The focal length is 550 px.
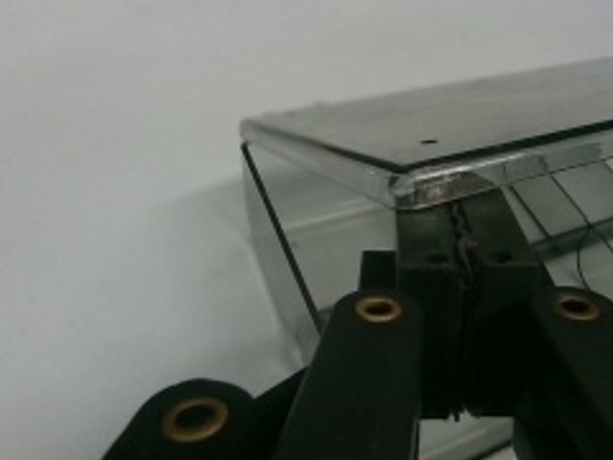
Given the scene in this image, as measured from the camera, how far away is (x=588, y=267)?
0.22m

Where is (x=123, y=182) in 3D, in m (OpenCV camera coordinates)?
(-0.072, -0.020, 0.236)

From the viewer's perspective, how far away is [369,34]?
1.032 ft

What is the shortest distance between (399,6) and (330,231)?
187 millimetres

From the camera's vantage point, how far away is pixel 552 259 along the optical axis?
0.22 metres

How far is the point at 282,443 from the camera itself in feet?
0.18

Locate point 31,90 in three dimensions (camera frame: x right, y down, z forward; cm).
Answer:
(-12.2, -6.4, 26.7)

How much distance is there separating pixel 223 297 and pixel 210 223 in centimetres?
3.4

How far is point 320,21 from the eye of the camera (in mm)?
319

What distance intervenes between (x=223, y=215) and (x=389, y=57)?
141mm

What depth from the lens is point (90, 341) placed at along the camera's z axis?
194mm

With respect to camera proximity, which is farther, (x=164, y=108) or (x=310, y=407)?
(x=164, y=108)

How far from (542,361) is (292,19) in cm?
29.0

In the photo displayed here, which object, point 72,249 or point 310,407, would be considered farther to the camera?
point 72,249

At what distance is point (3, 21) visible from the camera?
0.974 ft

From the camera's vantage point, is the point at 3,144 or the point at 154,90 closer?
the point at 3,144

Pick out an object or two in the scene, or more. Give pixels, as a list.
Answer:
- lid [563, 113]

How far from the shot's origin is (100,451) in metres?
0.17
